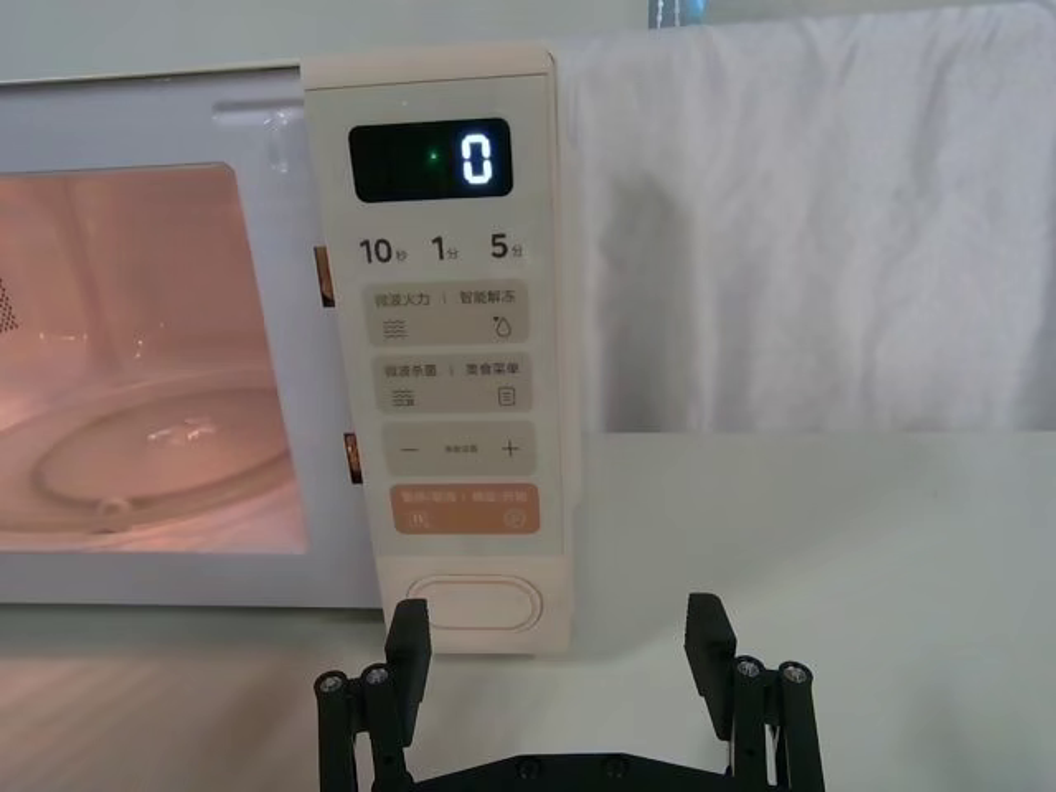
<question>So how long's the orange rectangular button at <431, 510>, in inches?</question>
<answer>2.3 in end to end.</answer>
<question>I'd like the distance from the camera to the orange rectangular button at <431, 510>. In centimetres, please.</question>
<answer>About 25.9 cm from the camera.</answer>
